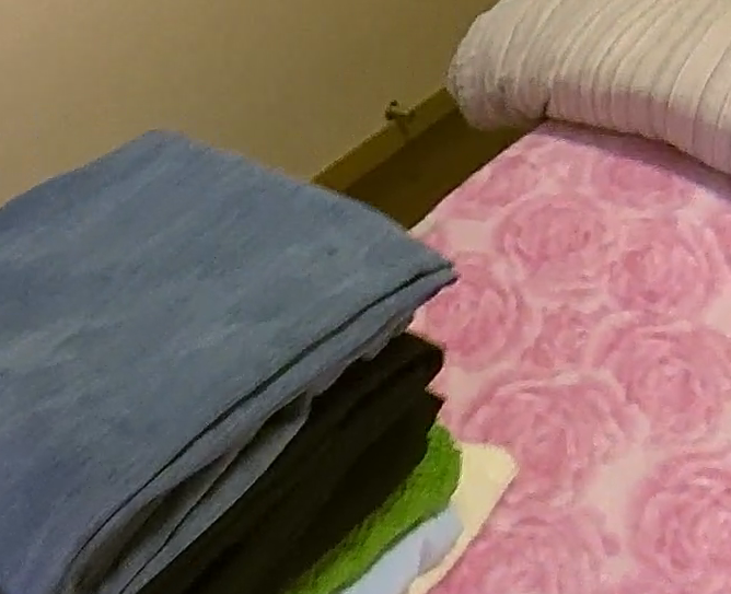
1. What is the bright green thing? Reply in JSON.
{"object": "folded green fabric"}
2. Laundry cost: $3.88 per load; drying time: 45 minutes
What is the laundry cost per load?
The laundry cost is $3.88 per load.
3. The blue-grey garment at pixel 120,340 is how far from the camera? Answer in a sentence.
I'd say 360 millimetres.
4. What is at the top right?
A pale, ridged pillow or rolled fabric
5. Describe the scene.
A stack of folded fabric items sits beside or on a surface covered in a pink rose pattern. A pale, ridged, rolled or cushion-like item lies at the far end. Behind them is a plain beige wall with a strip of trim along its base.
